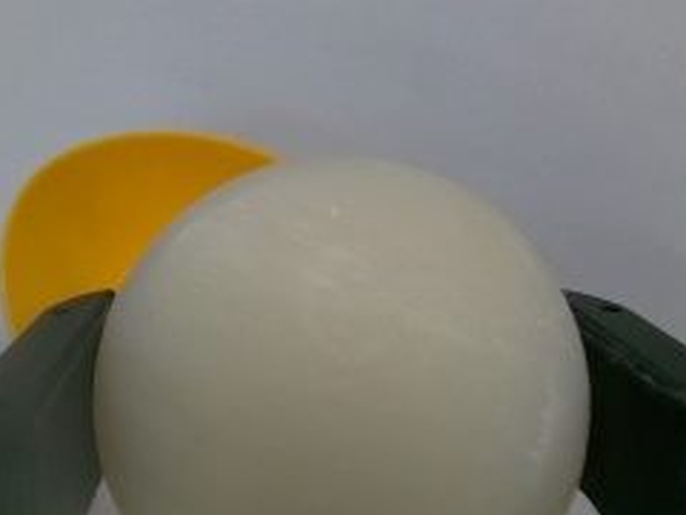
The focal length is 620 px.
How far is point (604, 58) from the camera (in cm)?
19.3
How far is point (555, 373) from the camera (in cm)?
7.6
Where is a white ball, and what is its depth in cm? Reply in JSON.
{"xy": [344, 393], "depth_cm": 7.1}
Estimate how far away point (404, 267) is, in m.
0.074
